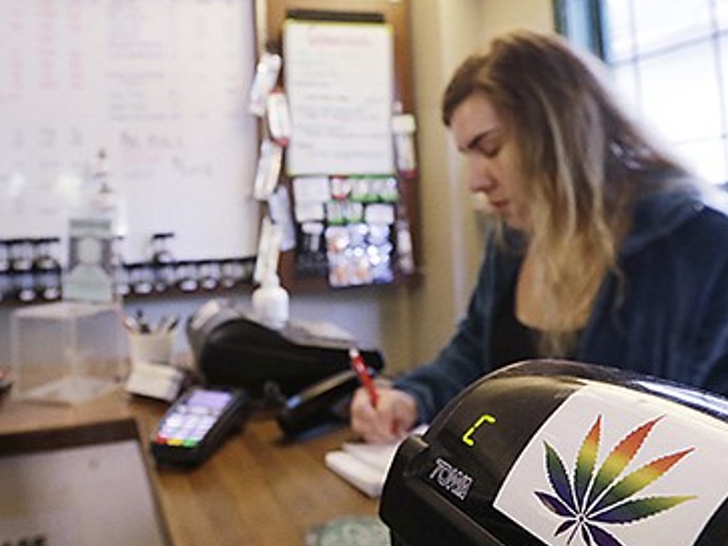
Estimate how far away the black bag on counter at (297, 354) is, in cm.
121.8
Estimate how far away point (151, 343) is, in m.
1.44
